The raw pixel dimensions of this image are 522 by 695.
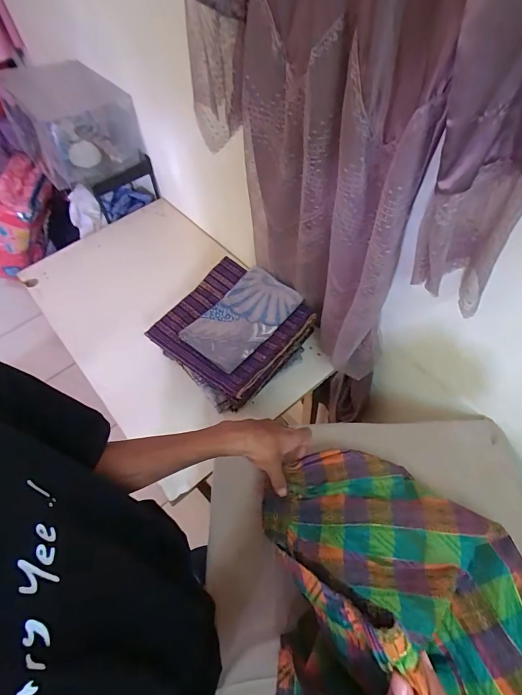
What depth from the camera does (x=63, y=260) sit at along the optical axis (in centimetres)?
101.9

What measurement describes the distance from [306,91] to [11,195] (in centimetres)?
153.4

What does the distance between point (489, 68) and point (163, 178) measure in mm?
1185

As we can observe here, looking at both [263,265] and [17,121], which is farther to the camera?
[17,121]

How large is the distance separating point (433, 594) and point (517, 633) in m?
0.098

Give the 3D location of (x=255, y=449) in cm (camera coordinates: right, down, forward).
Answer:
(-0.6, 12.7, 46.6)

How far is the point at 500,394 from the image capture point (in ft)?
1.986

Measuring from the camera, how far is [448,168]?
1.207 feet

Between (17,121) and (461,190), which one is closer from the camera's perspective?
(461,190)

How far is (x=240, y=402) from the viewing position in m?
0.711

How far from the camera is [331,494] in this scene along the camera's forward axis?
545mm

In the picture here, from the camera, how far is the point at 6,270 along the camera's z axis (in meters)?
1.776

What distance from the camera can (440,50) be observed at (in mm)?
337

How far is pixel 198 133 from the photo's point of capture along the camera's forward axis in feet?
3.413

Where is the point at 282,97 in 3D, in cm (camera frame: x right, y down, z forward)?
(3.1, -35.1, 52.4)

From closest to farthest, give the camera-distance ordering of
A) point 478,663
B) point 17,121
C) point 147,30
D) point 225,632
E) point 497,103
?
point 497,103
point 478,663
point 225,632
point 147,30
point 17,121

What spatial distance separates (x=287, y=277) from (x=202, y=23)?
44.8 cm

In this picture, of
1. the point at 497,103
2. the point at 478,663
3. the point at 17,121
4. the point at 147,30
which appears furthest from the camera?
the point at 17,121

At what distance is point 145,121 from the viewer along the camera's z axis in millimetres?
1096

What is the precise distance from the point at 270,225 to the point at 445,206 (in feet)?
1.181

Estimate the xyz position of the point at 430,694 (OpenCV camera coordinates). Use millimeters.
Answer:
(114, 234, 251)

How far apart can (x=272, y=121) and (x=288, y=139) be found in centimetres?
3.5
